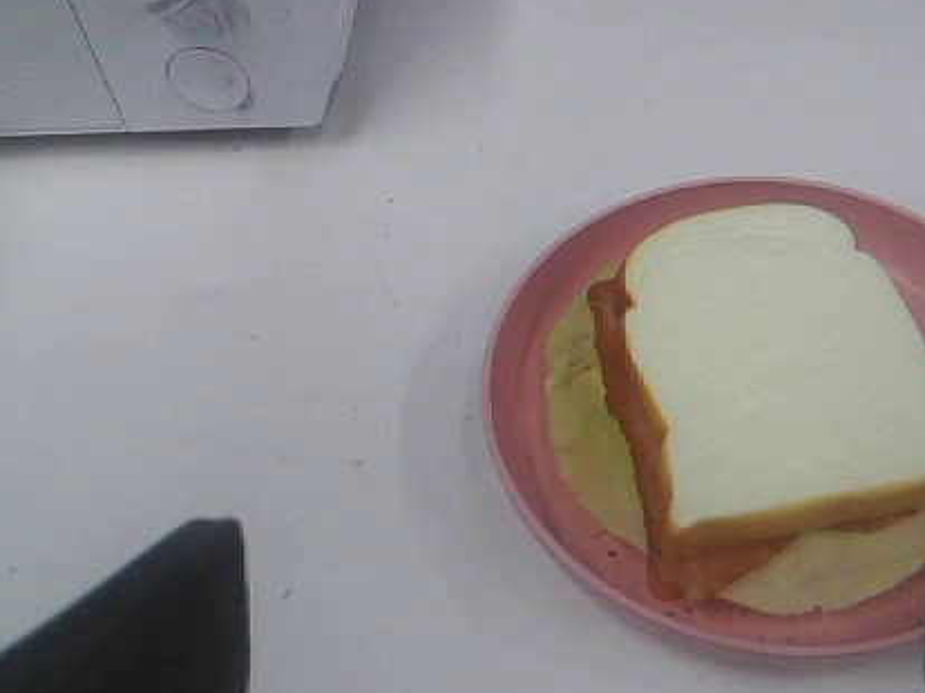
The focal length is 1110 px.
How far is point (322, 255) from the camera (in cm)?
49.4
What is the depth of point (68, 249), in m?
0.50
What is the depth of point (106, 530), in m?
0.41
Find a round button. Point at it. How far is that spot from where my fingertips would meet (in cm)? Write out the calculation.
Where the fingertips would meet: pixel (591, 595), depth ~ 12.0 cm
Round button: pixel (211, 79), depth ~ 50.3 cm
Forward = object depth - fingertip depth = 50.3 - 12.0 = 38.3 cm
Right of the fingertips ~ -17.0 cm
Down from the fingertips ~ -13.3 cm
Total distance = sqrt(forward**2 + right**2 + down**2) = sqrt(38.3**2 + (-17.0)**2 + (-13.3)**2) = 44.0 cm
